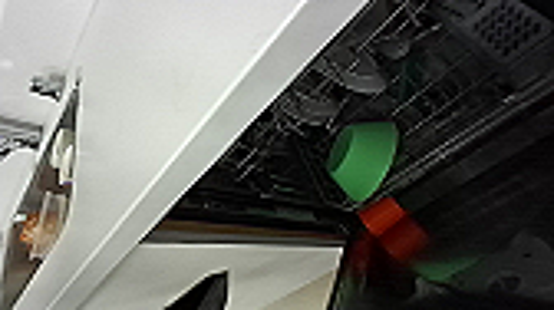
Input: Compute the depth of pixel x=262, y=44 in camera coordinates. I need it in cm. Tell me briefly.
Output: Maybe 18.7 cm.
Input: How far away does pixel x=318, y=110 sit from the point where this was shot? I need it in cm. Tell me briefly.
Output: Around 75.4 cm.
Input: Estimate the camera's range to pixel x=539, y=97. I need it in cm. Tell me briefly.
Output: Close to 55.7 cm.
